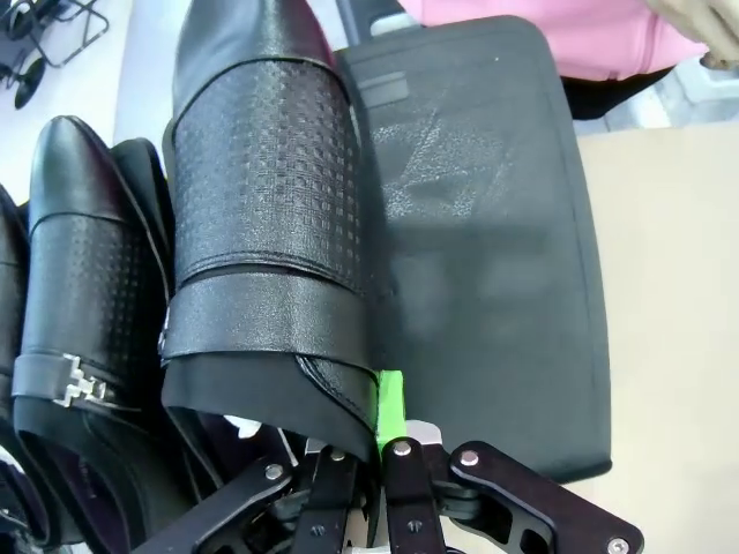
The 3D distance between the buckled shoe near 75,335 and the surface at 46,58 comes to 277 cm.
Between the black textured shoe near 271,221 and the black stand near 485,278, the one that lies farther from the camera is the black stand.
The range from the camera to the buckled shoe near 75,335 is 17 cm.
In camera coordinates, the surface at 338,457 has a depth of 10 cm.
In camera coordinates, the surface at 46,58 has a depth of 171 cm.
